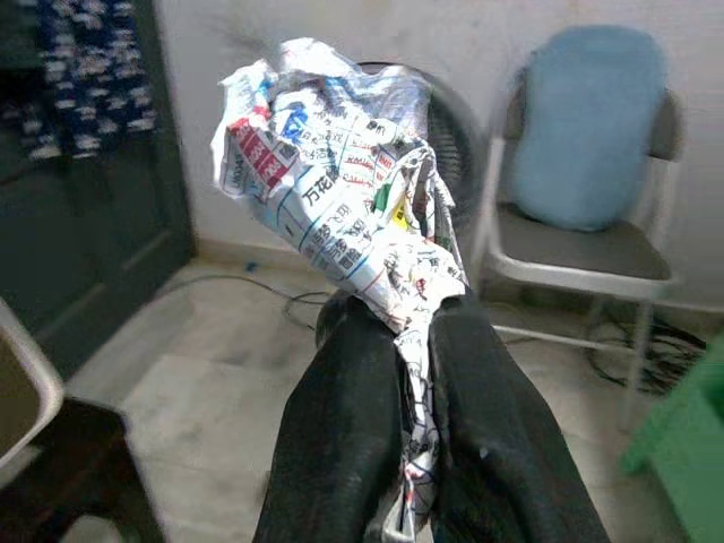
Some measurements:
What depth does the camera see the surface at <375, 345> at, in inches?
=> Approximately 2.6 in.
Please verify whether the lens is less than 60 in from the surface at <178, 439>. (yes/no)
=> Yes.
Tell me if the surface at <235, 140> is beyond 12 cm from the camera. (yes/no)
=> No.
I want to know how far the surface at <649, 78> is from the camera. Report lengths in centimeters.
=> Approximately 94.4 cm.
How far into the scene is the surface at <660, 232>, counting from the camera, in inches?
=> Approximately 39.8 in.
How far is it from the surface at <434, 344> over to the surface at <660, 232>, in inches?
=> Approximately 45.1 in.
